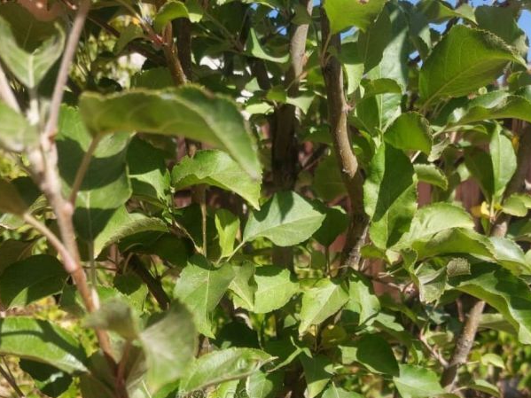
* **the green leaf near (175, 119) size along longest axis:** 9 cm
